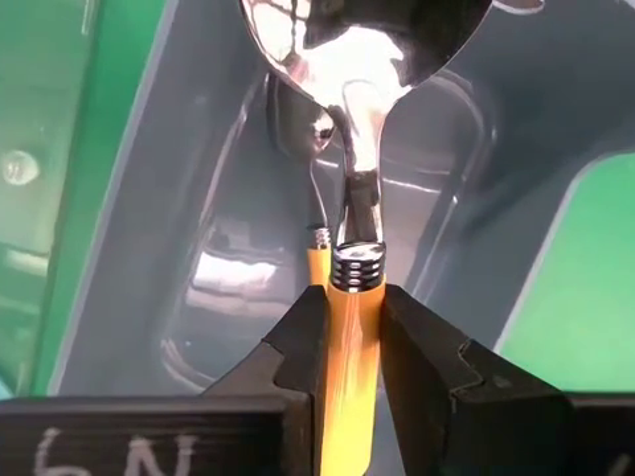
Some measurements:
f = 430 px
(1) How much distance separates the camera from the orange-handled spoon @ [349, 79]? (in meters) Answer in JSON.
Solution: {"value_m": 0.088}
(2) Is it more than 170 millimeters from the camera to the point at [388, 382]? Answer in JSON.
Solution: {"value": false}
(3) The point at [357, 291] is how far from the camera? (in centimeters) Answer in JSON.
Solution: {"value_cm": 9.4}
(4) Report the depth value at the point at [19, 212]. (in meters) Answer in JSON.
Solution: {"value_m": 0.185}
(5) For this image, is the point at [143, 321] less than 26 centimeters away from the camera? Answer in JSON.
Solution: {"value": true}
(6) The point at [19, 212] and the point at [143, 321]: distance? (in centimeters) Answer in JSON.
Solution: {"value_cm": 7.3}
